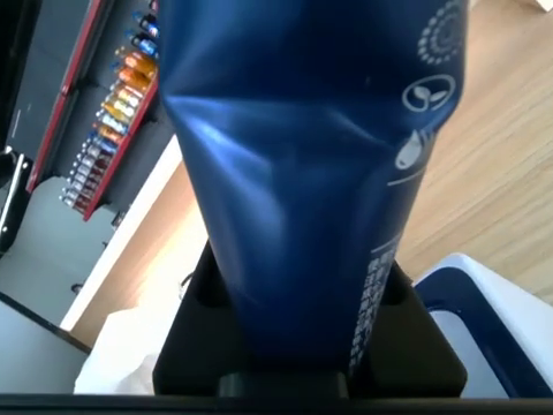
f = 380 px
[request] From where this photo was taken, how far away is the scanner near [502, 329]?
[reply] 12.7 cm
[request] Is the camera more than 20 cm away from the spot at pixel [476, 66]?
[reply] yes
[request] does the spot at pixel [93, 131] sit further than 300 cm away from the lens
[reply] no
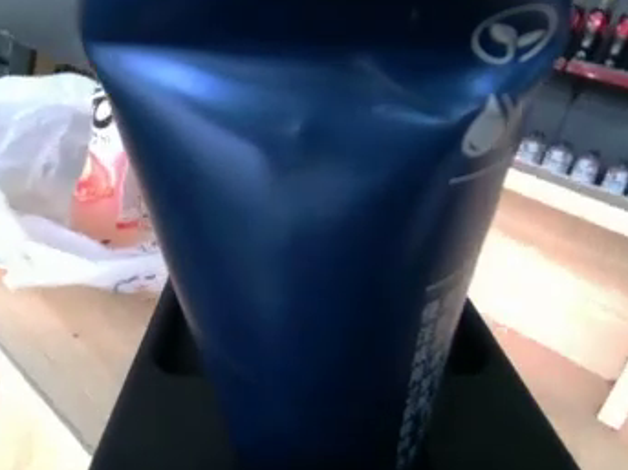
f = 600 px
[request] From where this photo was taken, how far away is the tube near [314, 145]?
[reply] 4.6 cm
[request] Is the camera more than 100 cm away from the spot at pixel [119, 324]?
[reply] no
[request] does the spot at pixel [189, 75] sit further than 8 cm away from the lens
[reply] no
